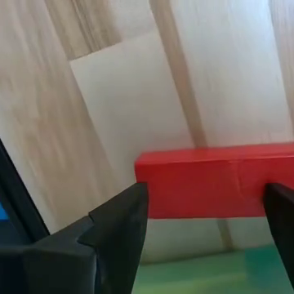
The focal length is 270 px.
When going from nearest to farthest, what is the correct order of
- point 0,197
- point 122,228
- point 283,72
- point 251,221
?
point 122,228, point 283,72, point 251,221, point 0,197

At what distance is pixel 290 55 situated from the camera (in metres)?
0.09

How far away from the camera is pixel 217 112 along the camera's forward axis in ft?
0.36

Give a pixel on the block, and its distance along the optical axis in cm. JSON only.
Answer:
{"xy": [246, 179], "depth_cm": 10.2}

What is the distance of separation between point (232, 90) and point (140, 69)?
39mm

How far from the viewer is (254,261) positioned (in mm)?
123

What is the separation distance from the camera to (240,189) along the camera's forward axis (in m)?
0.10

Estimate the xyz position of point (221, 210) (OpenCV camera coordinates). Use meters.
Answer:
(0.032, 0.028, 0.109)

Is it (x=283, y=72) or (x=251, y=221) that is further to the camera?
(x=251, y=221)

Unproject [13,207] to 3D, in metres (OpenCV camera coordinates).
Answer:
(-0.073, 0.034, 0.158)

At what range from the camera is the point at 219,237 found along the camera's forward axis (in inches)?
5.15

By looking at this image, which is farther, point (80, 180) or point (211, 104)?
point (80, 180)

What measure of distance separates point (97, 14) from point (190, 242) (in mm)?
115

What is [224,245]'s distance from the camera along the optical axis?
132 mm

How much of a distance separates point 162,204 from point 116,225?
48 mm

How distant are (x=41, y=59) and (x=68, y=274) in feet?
0.33

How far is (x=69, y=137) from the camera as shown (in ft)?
0.44

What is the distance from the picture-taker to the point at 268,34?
0.09 meters
